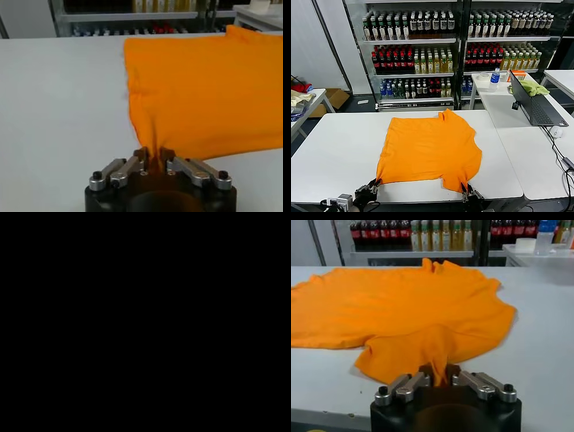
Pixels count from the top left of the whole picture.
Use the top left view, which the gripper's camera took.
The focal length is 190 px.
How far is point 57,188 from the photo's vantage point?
206mm

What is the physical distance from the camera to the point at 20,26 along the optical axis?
5.513 feet

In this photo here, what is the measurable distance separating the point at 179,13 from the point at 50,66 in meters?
1.059

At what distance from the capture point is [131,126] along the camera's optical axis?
285 millimetres

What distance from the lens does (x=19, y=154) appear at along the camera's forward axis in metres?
0.243

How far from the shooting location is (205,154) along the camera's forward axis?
245 mm

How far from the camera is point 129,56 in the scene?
48.3 cm

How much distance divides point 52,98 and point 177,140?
0.233 m

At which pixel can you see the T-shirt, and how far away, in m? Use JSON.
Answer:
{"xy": [228, 92], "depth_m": 0.353}

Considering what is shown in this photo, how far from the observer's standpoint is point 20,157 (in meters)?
0.239

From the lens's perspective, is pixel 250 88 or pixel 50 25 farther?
pixel 50 25

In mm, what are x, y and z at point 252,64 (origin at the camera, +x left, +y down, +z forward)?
(-266, -99, 451)

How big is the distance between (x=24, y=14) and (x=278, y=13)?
73.04 inches

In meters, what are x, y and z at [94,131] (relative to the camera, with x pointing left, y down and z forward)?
(0.069, 0.037, 0.276)

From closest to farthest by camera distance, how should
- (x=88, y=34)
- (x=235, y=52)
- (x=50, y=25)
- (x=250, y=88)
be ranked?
(x=250, y=88)
(x=235, y=52)
(x=88, y=34)
(x=50, y=25)

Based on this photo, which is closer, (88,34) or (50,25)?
(88,34)

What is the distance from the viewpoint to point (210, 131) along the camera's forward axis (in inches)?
10.67

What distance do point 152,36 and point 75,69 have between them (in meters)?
0.298
